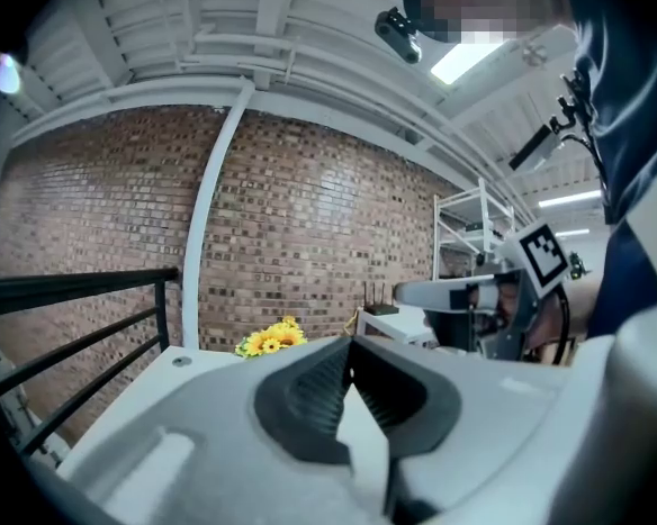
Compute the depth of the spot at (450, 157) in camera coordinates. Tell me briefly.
1.75 m from the camera.
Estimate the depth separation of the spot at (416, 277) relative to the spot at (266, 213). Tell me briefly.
About 0.42 m.
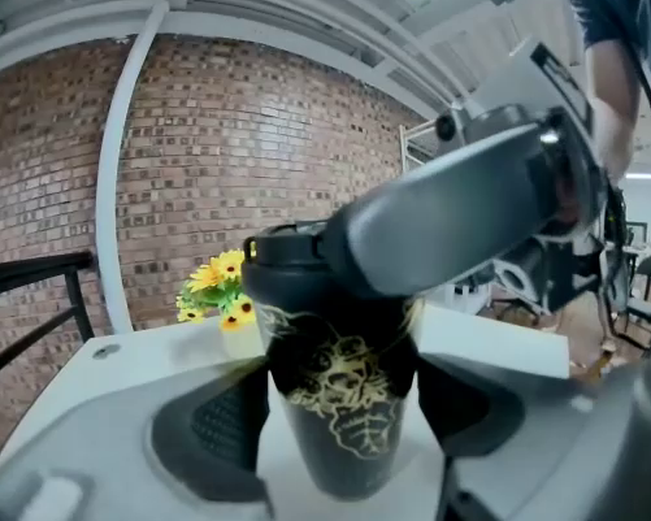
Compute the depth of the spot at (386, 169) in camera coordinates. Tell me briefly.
1.55 m from the camera.
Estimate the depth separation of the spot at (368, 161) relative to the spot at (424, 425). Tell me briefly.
About 1.29 m.
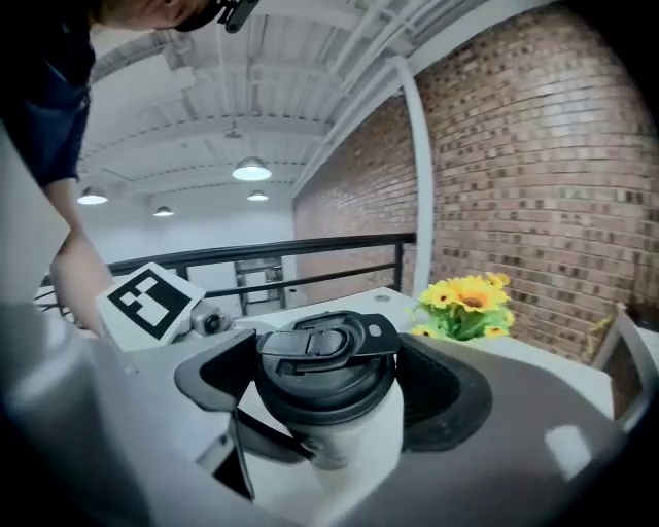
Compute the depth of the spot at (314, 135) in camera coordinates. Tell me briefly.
2.02 m from the camera.
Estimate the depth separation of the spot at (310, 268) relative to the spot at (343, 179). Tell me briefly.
About 1.80 m.
